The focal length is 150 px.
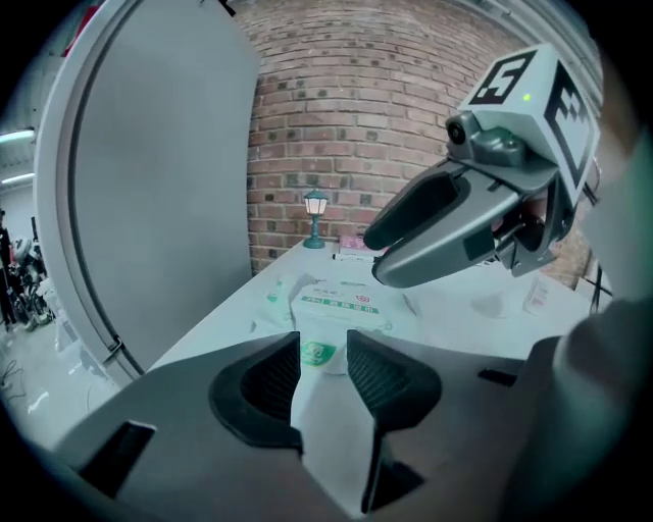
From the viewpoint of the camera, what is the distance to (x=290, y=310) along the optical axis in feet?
0.476

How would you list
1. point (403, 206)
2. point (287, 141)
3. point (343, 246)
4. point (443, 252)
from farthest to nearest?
point (287, 141), point (343, 246), point (403, 206), point (443, 252)

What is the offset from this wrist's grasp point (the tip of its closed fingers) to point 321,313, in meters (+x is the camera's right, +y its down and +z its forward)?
(-0.012, -0.002, 0.031)

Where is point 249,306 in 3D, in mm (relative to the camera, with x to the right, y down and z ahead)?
(-108, 67, 200)

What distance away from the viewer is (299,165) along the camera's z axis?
509 mm

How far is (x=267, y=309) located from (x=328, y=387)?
0.097 m

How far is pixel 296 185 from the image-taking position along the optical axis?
53.3cm

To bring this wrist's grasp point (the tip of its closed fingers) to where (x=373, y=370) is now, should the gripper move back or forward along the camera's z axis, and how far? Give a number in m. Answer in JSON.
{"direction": "back", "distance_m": 0.050}

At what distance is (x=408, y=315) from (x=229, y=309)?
22.1 cm

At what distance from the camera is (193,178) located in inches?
10.50

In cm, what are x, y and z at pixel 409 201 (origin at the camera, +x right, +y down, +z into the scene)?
(7.4, -5.1, 12.2)

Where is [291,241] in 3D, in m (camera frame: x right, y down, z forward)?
(-0.138, -0.073, 0.607)

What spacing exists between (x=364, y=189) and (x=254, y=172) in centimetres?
42.8

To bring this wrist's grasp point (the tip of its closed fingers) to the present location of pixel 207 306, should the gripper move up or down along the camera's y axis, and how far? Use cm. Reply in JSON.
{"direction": "down", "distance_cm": 7.8}

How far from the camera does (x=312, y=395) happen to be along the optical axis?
3.93 inches

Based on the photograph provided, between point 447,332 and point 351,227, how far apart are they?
46.3 cm

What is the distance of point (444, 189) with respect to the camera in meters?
0.102

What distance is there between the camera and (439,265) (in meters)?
0.078

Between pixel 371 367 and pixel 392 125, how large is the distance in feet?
2.221

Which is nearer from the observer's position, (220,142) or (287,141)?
(220,142)

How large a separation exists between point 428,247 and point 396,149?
1.879 ft

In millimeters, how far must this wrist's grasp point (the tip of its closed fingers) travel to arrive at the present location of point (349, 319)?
30

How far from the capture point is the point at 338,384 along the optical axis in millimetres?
109

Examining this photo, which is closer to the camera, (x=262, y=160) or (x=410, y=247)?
(x=410, y=247)

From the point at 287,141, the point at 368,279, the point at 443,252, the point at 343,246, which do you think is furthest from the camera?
the point at 287,141

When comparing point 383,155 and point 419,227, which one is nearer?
point 419,227

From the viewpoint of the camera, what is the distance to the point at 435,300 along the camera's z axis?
233 mm
